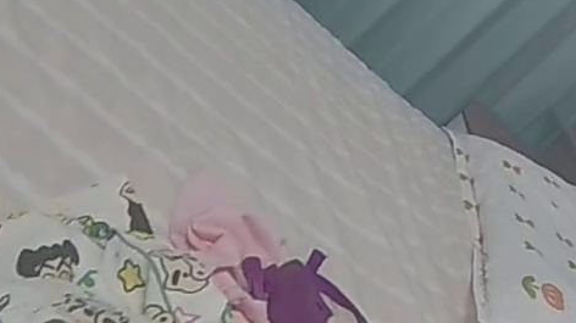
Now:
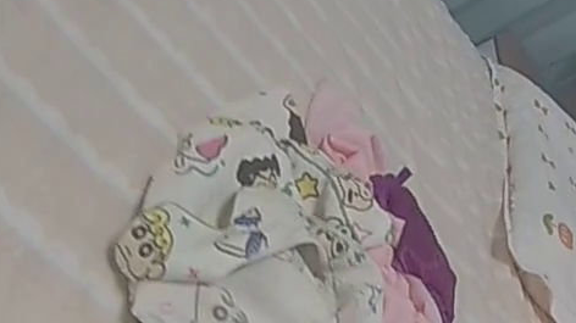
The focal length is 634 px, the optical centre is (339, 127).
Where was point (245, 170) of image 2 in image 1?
[28, 260]
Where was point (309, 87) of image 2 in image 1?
[176, 175]
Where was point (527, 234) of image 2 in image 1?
[505, 303]
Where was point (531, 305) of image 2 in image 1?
out of view
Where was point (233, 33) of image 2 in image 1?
[70, 129]
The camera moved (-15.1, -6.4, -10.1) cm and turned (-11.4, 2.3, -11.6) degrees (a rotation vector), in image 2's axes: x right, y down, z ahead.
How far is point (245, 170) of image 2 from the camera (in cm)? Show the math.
Same point in image 1: (28, 260)
Lens distortion: too large to triangulate
Depth by eye ~ 47.8 cm
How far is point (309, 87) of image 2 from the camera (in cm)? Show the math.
Same point in image 1: (176, 175)
Lens distortion: small
Corrected for the turn = (176, 175) rotated by (11.4, -2.3, 11.6) degrees = (153, 12)
Parallax in x = 153 - 309 = -156 px
Pixels from centre = 153 - 339 = -186 px
Depth = (focal length * move right - pixels from centre * move ahead) / parallax = (634 * (-15.1) - (-186) * (-10.1)) / (-156) = (-9573.4 - 1878.6) / (-156) = -11452 / (-156) = 73.4 cm
